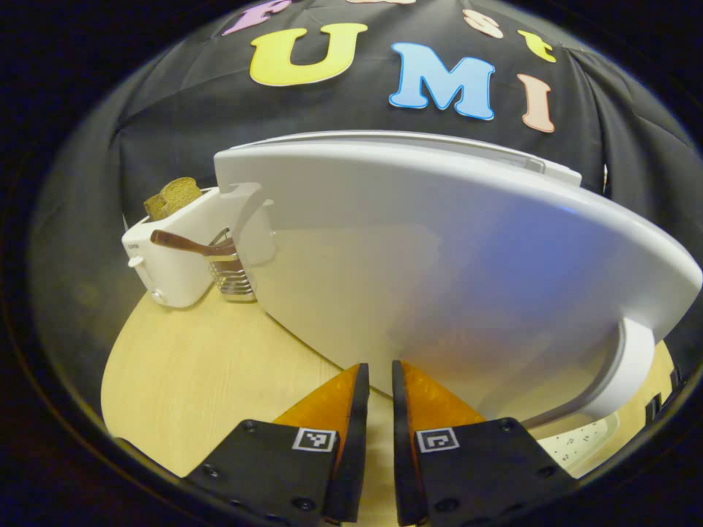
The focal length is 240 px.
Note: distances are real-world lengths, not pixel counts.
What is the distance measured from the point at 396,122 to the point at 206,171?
0.58 metres

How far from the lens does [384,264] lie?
4.00 inches

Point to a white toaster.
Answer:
(179, 253)

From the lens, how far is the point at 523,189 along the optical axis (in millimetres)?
50

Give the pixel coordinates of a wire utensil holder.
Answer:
(231, 275)

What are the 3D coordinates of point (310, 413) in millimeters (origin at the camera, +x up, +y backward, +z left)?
(-76, -85, 21)

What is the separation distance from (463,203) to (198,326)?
395 mm

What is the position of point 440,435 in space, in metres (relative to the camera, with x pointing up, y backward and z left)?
(-0.071, -0.058, -0.029)

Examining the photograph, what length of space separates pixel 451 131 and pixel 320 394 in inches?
31.32

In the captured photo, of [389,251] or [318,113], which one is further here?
[318,113]

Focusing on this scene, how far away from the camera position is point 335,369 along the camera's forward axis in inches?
9.96

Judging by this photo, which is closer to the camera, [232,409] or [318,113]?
[232,409]

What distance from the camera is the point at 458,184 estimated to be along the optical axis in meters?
0.06

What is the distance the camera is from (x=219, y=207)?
16.10 inches

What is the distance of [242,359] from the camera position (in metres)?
0.26

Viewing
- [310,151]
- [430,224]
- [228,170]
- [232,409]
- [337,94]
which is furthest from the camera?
[337,94]

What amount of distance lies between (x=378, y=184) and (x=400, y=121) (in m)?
0.67

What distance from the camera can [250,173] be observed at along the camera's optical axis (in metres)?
0.14

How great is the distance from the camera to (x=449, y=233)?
73 mm
